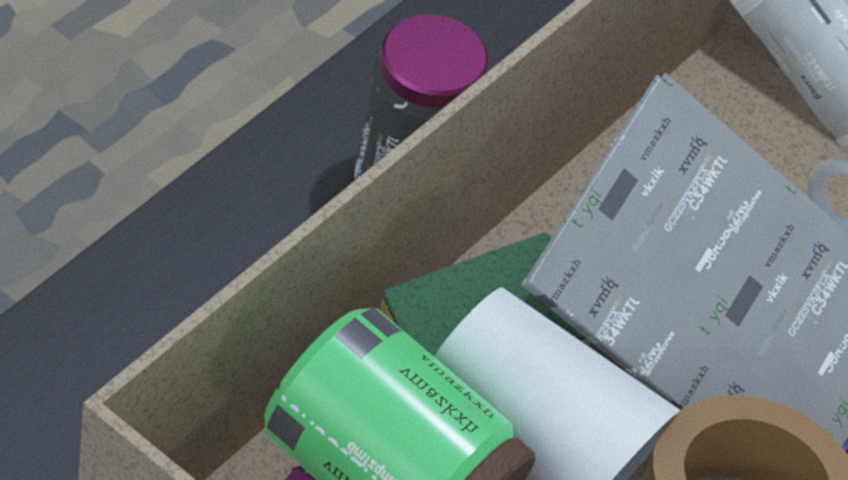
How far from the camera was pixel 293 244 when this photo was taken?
1.291m

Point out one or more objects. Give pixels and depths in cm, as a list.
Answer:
- cup (555, 392): 127.4 cm

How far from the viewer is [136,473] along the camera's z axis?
1218 millimetres

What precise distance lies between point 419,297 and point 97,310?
0.679 feet

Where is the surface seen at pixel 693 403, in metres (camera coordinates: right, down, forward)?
(0.139, 0.084, 1.304)

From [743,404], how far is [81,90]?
1.276 meters

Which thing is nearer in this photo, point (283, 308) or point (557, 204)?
point (283, 308)

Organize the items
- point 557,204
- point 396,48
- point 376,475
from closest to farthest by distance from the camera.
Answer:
point 376,475 → point 396,48 → point 557,204

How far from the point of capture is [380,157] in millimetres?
1491

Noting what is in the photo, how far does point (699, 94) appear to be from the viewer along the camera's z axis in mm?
1626

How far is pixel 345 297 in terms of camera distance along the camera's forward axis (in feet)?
4.587

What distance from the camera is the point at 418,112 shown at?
144.9 centimetres

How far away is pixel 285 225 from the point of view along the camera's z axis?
1.516 m

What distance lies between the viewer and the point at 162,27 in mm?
2527

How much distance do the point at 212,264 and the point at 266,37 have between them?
107.1cm

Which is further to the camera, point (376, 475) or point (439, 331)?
point (439, 331)

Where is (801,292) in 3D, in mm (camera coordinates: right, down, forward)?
(207, 29, 1389)

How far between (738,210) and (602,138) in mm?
229
